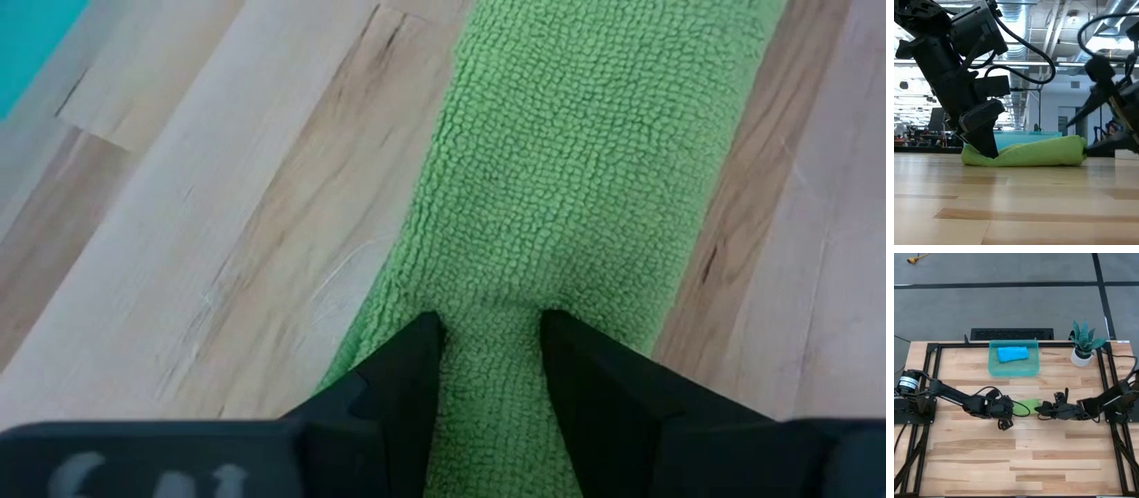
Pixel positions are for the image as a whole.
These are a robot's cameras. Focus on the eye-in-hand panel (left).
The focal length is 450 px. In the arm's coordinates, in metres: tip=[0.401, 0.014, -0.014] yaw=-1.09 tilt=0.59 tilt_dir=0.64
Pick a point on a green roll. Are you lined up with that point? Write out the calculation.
Green roll: pixel (492, 299)
Spot straight below the gripper: (488, 331)
Error right in the image ≈ 0.002 m
Error up in the image ≈ 0.006 m
Image right, in the arm's axes = (cos(yaw), sin(yaw)) = (cos(-1.09), sin(-1.09)) = (0.462, -0.887)
Image up, in the arm's axes = (-sin(yaw), cos(yaw)) = (0.887, 0.462)
Move = error right × image right + error up × image up = 0.002 × (0.462, -0.887) + 0.006 × (0.887, 0.462) = (0.006, 0.001) m
Goal = tip + move = (0.401, 0.014) + (0.006, 0.001) = (0.407, 0.015) m
Distance to move = √(0.006² + 0.001²) = 0.006 m
Lined up (within 0.02 m)? 0.006 < 0.02, so yes
